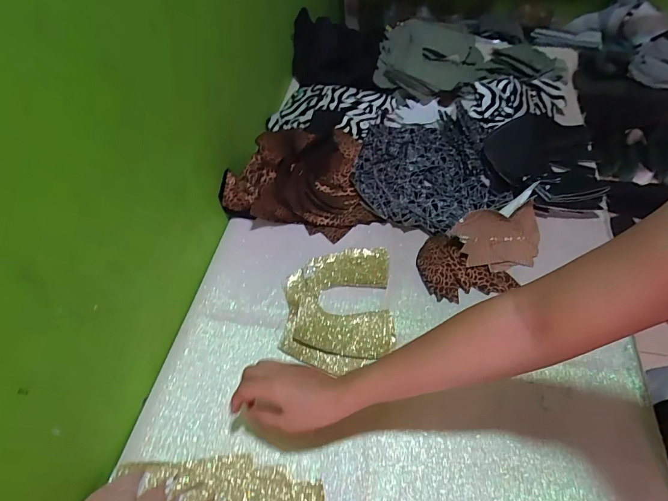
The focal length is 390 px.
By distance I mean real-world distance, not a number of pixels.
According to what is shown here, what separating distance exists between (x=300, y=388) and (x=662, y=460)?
0.401 metres

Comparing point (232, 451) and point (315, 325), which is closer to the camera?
point (232, 451)

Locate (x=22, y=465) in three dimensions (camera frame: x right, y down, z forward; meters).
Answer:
(-0.266, 0.185, 0.351)

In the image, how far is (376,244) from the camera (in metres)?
0.611

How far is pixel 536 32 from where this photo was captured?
109.8 centimetres

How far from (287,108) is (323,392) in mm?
559

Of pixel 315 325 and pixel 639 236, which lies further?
pixel 315 325

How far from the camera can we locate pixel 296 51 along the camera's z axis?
890mm

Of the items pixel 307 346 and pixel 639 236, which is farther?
pixel 307 346

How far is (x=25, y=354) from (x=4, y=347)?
0.066 feet

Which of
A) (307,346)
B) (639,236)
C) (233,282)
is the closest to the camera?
(639,236)

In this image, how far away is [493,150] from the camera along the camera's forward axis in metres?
0.660

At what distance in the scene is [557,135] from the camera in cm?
69.1

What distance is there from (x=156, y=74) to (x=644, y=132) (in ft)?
5.332

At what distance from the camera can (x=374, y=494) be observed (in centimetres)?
42.1

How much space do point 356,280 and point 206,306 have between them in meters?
0.216

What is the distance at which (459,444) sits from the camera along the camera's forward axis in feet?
1.428

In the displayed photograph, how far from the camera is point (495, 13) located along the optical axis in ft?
3.796

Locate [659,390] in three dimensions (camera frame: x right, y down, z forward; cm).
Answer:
(43.7, 18.8, 49.6)

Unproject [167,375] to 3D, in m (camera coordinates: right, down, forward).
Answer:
(-0.212, 0.160, 0.512)

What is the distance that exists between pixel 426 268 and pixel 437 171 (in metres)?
0.199

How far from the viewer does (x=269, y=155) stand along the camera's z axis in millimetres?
582

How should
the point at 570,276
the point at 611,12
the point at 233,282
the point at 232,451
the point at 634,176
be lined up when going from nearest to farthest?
the point at 570,276 → the point at 232,451 → the point at 233,282 → the point at 611,12 → the point at 634,176
